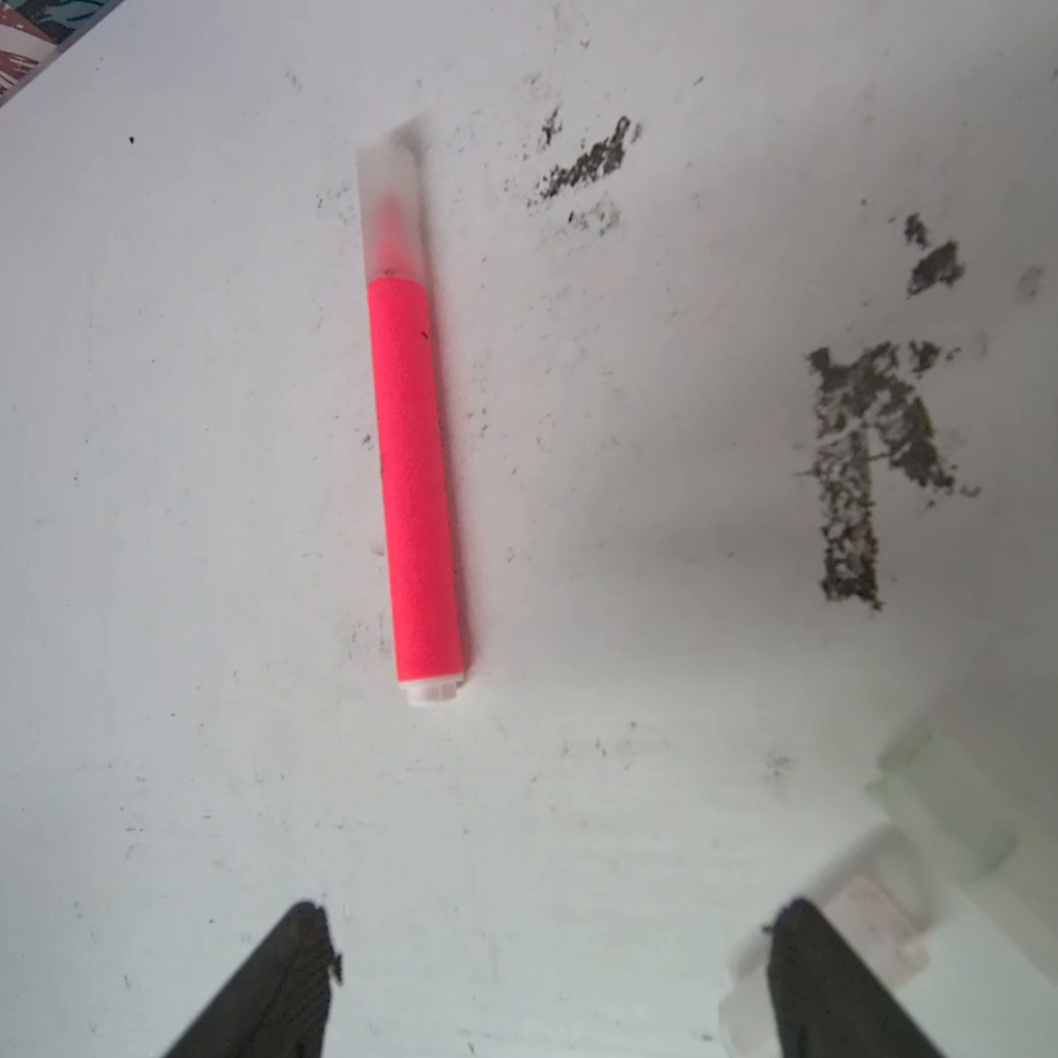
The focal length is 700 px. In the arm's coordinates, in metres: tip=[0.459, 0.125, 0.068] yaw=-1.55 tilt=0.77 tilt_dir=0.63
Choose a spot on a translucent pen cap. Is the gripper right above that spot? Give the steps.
Translucent pen cap: at (387, 169)
Spot straight below the gripper: (675, 836)
Gap right in the picture: about -0.070 m
Gap up in the picture: about 0.151 m
Picture right, in the arm's axes = (cos(yaw), sin(yaw)) = (cos(-1.55), sin(-1.55)) = (0.021, -1.000)
Picture up, in the arm's axes = (-sin(yaw), cos(yaw)) = (1.000, 0.021)
Move = gap right * picture right + gap up * picture up = -0.070 * (0.021, -1.000) + 0.151 * (1.000, 0.021) = (0.150, 0.073) m
Target = tip + move = (0.459, 0.125) + (0.150, 0.073) = (0.609, 0.198) m
Length of the move = sqrt(0.150^2 + 0.073^2) = 0.167 m
Lined up (within 0.02 m)? 0.167 >= 0.02, so no
